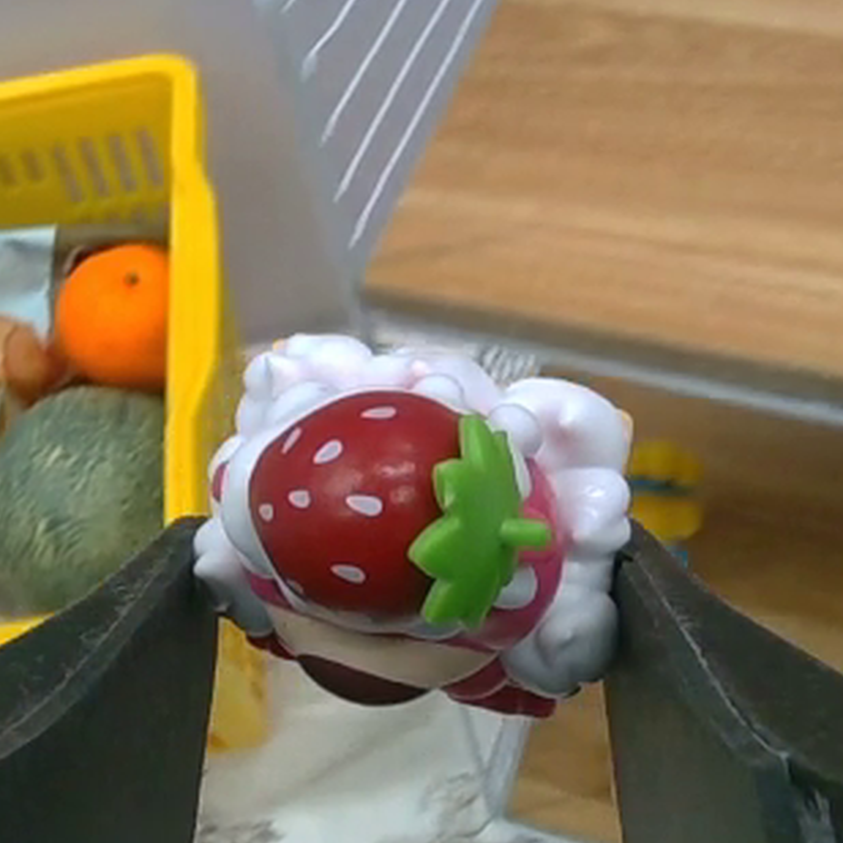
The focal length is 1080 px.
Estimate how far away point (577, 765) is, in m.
0.55
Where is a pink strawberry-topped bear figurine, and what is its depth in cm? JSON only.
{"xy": [413, 533], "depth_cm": 12.0}
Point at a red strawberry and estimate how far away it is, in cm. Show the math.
Position in the image: (342, 492)
Endpoints: (324, 607), (368, 391)
Size in the image = √((368 − 324)² + (607 − 391)²) = 220 px
Actual size ≈ 2.6 cm
Distance from the camera = focal length × actual size ÷ size in the image = 1080 × 2.6 ÷ 220 = 12.8 cm
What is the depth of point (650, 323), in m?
0.20
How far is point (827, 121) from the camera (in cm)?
22.2
